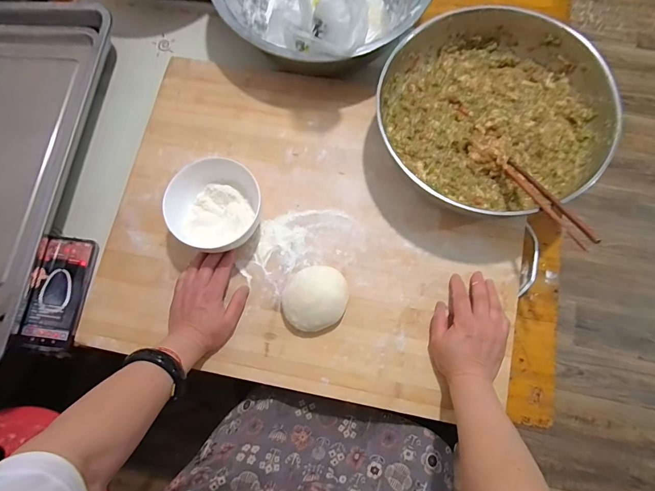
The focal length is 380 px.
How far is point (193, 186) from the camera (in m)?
0.500
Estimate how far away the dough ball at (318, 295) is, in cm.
50.4
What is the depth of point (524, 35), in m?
0.492
